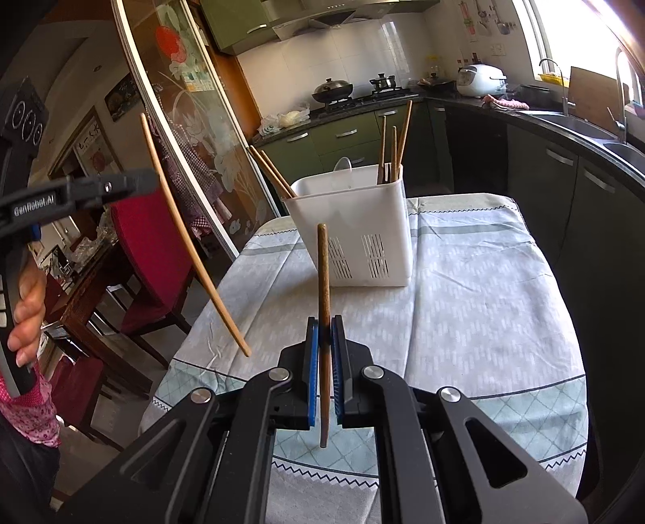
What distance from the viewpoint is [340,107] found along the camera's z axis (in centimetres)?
156.9

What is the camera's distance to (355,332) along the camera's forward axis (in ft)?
1.000

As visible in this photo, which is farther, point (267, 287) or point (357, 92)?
point (357, 92)

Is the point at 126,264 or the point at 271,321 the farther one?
the point at 126,264

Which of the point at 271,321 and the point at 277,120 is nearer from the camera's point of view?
the point at 271,321

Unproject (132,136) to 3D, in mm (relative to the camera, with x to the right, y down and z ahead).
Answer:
(-2062, -1420, 1854)

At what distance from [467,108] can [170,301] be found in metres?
1.751

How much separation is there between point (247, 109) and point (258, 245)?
1.752m

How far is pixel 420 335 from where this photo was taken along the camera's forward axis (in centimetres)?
26.7

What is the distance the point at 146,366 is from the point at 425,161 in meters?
2.596

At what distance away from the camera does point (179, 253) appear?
1189mm

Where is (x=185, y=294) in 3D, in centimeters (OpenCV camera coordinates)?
(-72.3, 15.2, 118.4)

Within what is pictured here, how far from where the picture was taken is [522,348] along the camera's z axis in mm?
199

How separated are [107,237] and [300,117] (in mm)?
1739

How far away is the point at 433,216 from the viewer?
424mm

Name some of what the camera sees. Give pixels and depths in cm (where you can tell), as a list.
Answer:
- darker wooden chopstick [323,282]
- table [483,306]: 25.9 cm
- white utensil caddy [356,232]: 28.8 cm

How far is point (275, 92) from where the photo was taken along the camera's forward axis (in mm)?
1750

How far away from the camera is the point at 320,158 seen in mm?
1658
